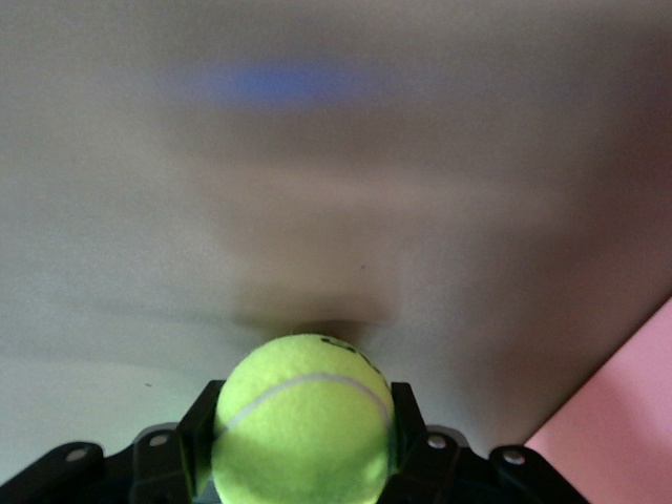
the spot at (250, 23) camera distance ... 8.7 cm.
distance camera to the ball seen at (306, 419) ... 11.7 cm.
the spot at (96, 399) vs the spot at (601, 427) farther ... The spot at (96, 399).
depth reading for the spot at (499, 64) ... 9.3 cm.
measured depth of the spot at (330, 392) ... 12.2 cm.
the spot at (429, 141) depth from viewpoint ... 10.5 cm.
